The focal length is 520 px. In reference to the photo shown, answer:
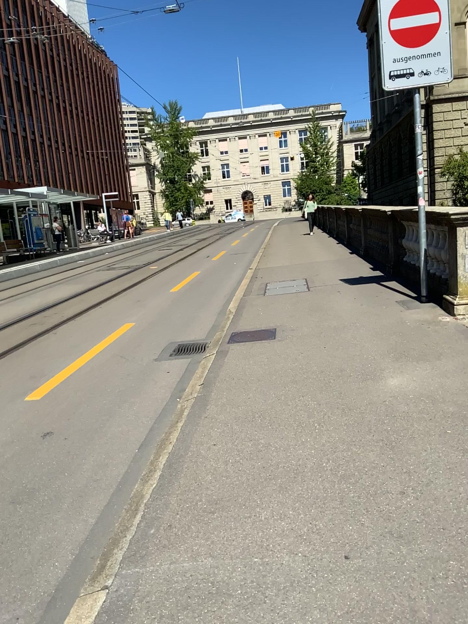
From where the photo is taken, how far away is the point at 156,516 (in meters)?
2.49

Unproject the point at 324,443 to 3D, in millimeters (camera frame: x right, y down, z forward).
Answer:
(505, 756, 2943)

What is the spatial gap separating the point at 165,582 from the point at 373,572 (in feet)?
2.58

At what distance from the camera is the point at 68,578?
7.19ft

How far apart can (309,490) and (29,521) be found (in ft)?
4.80

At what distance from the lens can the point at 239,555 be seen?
211 cm

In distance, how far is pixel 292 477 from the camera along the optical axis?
2.63 m

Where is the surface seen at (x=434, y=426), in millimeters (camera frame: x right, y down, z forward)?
(1150, 673, 3004)

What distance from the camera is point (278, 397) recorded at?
148 inches

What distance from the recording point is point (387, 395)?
352cm

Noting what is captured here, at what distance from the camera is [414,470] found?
256 centimetres

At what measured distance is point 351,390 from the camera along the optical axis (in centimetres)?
369

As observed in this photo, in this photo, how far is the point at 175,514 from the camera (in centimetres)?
247

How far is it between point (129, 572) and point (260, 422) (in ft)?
4.73

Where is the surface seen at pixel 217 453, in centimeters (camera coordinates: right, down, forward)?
(-10, 83, 303)
